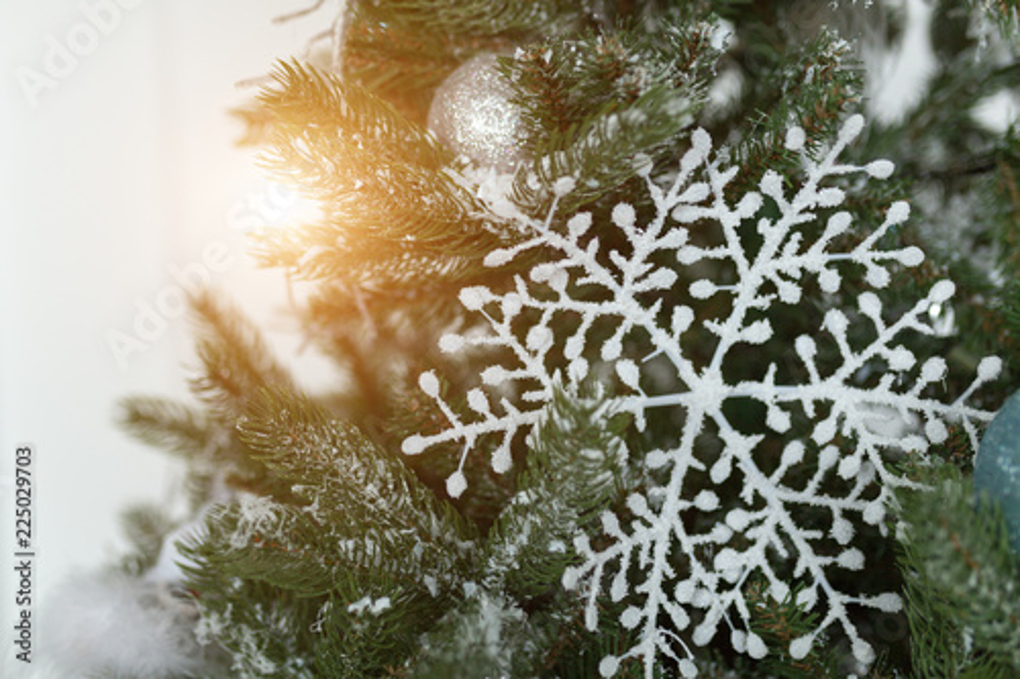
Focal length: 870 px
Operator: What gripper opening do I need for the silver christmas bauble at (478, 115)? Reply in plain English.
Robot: Edge to edge, the silver christmas bauble at (478, 115) spans 5.1 centimetres.
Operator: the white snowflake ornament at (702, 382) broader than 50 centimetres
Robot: no
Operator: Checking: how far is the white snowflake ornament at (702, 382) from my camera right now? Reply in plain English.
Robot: The z-distance from the camera to the white snowflake ornament at (702, 382) is 36.6 centimetres.
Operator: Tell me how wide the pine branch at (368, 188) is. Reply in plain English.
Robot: The pine branch at (368, 188) measures 8.2 centimetres across.
